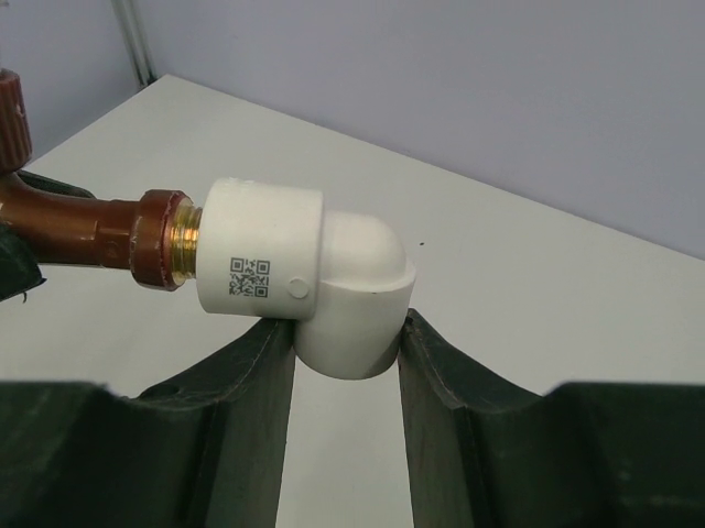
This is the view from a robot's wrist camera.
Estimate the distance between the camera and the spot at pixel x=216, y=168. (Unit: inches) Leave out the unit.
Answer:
26.2
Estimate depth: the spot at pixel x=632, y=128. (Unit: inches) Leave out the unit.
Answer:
22.0
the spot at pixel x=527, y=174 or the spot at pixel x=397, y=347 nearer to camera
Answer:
spot at pixel x=397, y=347
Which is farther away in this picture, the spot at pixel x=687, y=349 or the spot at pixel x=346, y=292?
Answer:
spot at pixel x=687, y=349
